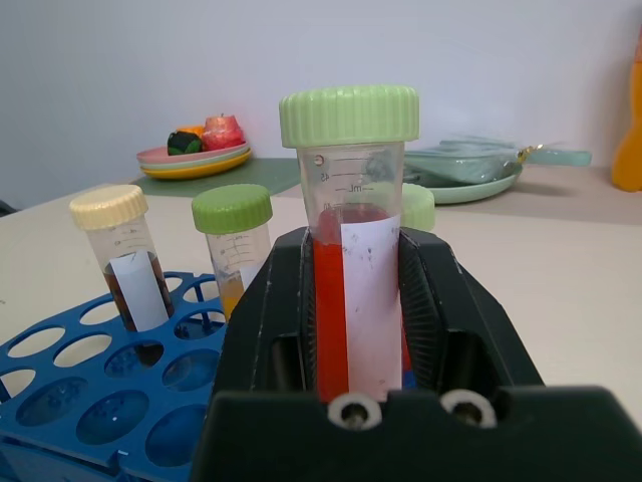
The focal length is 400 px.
Operator: Please tell me the depth of the green cap at pixel (359, 114) as seen from the camera. Report lengths in inches. Just the number.
Robot: 3.1
Operator: longest dimension the green cap at pixel (359, 114)
Report lengths in inches. Just the number.
Robot: 1.2
Operator: How broad is the green cap at pixel (359, 114), in inches? Just the number.
Robot: 0.4
